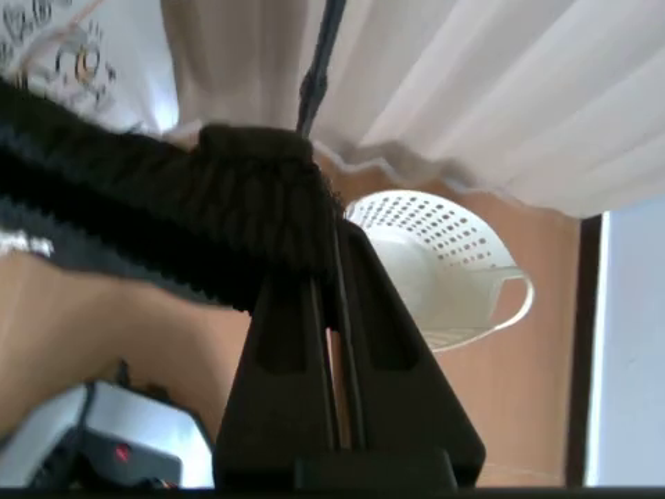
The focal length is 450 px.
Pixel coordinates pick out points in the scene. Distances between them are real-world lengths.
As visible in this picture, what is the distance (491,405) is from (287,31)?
1143 millimetres

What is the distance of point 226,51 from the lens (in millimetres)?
927

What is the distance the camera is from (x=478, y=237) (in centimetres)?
116.2

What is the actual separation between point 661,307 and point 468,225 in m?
0.537

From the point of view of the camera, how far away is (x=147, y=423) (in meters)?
0.939

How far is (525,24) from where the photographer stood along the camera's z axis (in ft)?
2.504

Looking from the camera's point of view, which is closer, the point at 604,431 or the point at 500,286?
the point at 500,286

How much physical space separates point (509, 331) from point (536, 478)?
0.418 metres

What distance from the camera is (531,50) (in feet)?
2.662

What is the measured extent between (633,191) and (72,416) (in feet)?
4.957

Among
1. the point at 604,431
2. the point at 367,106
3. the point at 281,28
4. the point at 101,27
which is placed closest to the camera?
the point at 101,27

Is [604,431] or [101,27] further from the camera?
[604,431]

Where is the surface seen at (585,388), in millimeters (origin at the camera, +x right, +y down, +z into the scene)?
(727, 404, 1376)

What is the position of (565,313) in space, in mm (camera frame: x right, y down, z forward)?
(727, 202, 1489)

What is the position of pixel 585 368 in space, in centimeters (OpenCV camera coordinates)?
(73.7, 34.8, 139.6)

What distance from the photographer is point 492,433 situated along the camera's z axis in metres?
1.341

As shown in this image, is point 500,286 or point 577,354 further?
point 577,354

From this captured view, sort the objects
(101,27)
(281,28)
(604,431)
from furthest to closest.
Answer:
(604,431), (281,28), (101,27)

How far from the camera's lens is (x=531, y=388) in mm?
1400

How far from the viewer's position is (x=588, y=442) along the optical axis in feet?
4.337

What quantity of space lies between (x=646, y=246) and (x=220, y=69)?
120.8 centimetres

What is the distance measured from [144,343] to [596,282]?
4.425ft

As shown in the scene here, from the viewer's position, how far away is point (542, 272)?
59.37 inches
